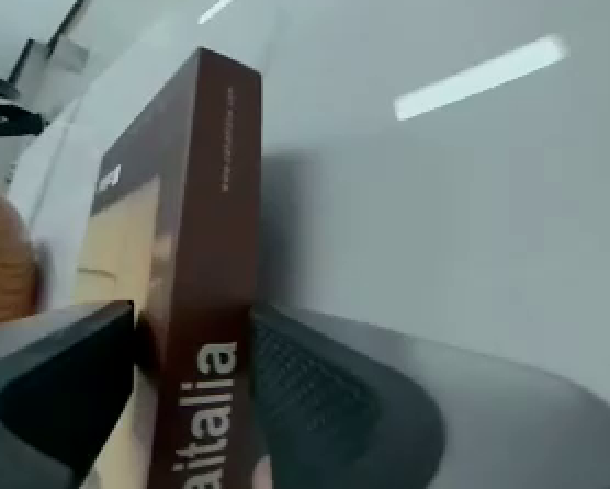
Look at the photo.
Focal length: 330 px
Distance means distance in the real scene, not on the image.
Pixel (376,319) and pixel (387,325) sit about 0.5 cm from each other.
The depth at pixel (387,325) is 12.7 cm.
Pixel (156,38) sits 25.8 cm from the camera.
The Euclidean distance from pixel (235,71) to pixel (319,31) measures 8.0 cm.
The estimated depth of pixel (178,376) from the camera is 9.3 cm.
